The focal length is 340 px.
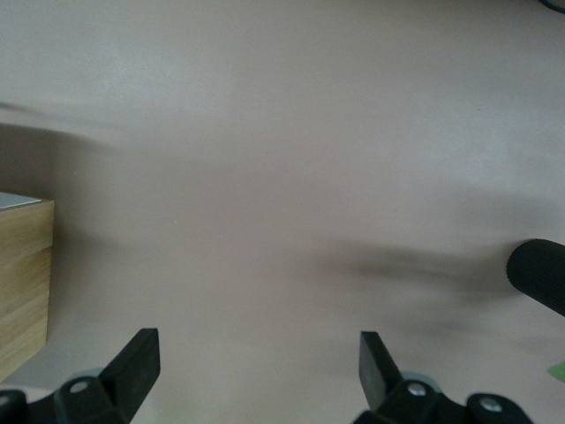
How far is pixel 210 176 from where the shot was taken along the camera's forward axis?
1.825ft

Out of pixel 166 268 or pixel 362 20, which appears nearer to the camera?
pixel 362 20

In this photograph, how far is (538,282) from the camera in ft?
1.693

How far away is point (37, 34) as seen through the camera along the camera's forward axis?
20.29 inches

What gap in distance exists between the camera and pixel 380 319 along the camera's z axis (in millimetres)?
606

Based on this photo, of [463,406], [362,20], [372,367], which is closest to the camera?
[463,406]

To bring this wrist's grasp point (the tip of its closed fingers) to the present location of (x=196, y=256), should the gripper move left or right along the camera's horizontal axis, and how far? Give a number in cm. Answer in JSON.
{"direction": "left", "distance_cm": 14.0}

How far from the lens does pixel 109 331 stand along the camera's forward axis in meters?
0.603

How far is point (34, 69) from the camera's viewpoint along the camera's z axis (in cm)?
52.3

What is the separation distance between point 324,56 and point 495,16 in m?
0.265

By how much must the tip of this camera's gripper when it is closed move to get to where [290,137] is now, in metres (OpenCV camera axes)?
(0.019, -0.181, 0.380)

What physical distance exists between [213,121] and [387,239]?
0.346 meters

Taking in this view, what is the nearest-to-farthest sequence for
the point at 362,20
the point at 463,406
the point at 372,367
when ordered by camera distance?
the point at 463,406, the point at 372,367, the point at 362,20

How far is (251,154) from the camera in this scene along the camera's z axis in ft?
1.803

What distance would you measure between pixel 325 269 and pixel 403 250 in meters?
0.136

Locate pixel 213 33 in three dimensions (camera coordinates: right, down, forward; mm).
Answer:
(-108, -273, 514)

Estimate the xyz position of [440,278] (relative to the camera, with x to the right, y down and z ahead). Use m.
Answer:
(0.272, 0.114, 0.592)

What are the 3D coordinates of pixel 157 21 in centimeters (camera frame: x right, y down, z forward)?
(-19.2, -28.9, 51.1)

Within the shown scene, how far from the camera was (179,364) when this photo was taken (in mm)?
619

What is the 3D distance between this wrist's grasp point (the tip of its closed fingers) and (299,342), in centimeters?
48.3

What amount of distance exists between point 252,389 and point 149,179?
42.1 cm

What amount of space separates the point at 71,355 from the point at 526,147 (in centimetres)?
85.9

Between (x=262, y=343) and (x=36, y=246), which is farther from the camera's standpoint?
(x=262, y=343)

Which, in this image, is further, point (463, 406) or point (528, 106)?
point (528, 106)

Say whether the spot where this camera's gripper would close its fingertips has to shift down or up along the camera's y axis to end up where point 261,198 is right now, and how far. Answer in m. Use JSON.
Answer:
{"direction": "up", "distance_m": 0.085}

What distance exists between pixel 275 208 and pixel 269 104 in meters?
0.165

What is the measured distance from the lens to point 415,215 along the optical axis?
570 mm
